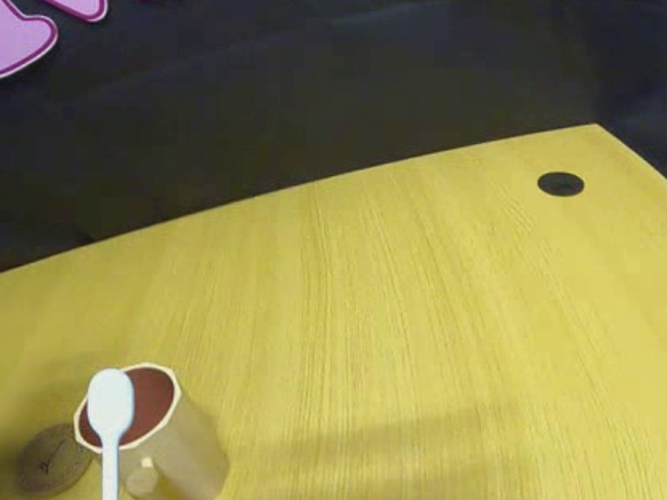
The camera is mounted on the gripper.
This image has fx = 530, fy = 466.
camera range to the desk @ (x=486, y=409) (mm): 332
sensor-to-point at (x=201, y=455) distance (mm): 293
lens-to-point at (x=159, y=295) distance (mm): 559
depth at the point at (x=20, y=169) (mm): 589
